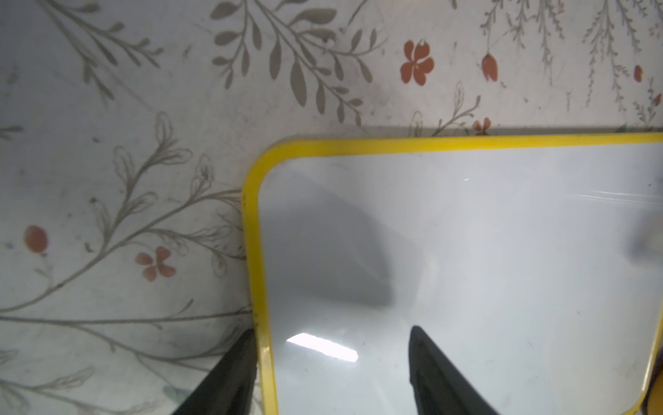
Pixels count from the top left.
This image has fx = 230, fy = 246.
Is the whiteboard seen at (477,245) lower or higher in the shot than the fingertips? higher
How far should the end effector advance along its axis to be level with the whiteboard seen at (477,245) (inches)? approx. 1.4 inches
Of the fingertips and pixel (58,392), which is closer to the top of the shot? the fingertips
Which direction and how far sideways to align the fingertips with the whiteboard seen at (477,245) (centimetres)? right: 7.6 centimetres
